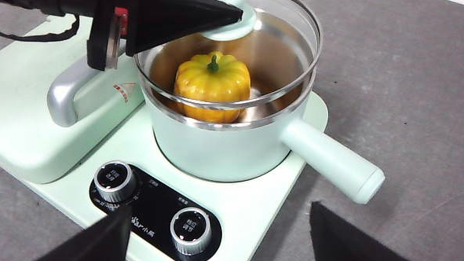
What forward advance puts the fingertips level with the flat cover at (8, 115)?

roughly 8.7 inches

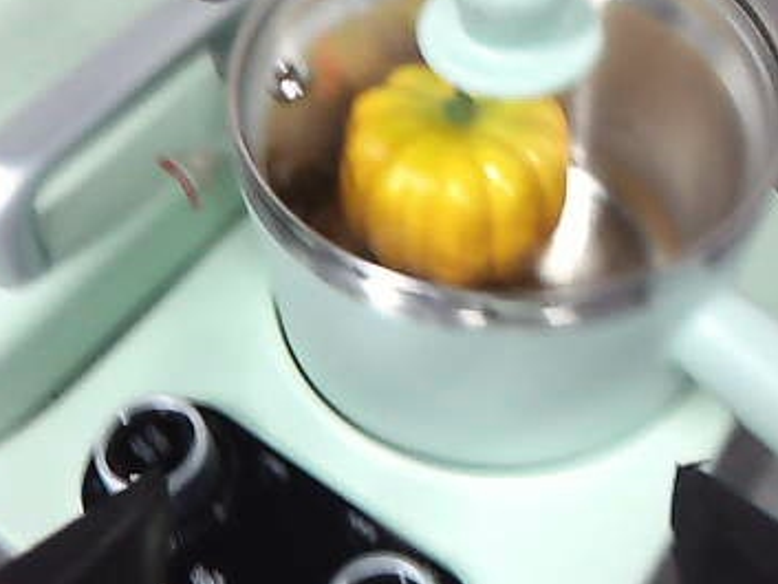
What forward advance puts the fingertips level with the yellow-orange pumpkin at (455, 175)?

roughly 7.8 inches

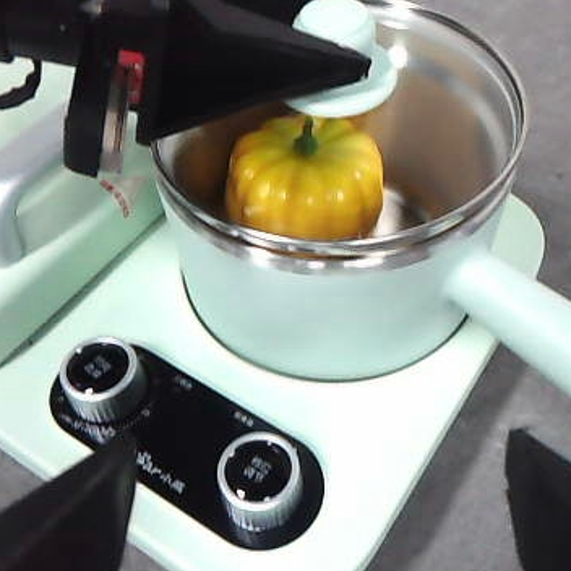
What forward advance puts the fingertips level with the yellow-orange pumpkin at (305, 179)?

roughly 9.2 inches

